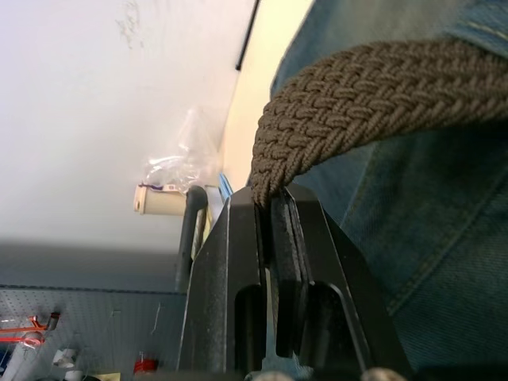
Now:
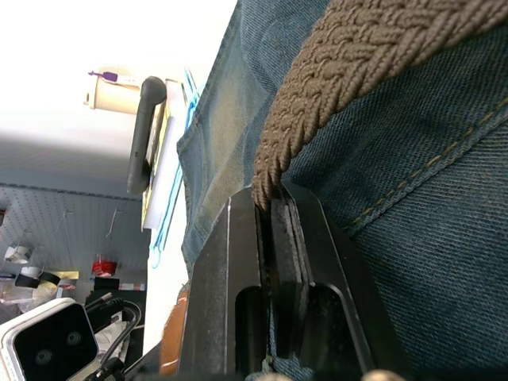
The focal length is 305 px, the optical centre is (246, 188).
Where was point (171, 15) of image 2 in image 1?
[207, 133]
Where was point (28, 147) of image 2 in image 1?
[84, 252]
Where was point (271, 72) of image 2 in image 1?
hidden
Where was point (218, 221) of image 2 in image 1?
on the gripper
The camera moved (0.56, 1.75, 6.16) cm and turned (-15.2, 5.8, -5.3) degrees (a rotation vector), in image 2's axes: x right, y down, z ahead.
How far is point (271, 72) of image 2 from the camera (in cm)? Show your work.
In image 1: hidden, so can't triangulate
Estimated depth ~ 14.0 cm
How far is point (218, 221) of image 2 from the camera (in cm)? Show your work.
In image 1: it moves with the camera, so can't triangulate
Estimated depth ~ 7.1 cm
